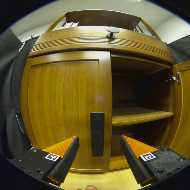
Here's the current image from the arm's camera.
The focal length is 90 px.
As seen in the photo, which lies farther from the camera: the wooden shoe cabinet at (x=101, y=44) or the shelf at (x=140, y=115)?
shelf
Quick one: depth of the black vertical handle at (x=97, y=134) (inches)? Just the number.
6.8
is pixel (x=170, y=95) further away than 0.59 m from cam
No
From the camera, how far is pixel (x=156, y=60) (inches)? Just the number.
8.6
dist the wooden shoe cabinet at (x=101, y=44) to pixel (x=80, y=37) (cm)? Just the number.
7.5
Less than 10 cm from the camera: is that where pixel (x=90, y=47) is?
No
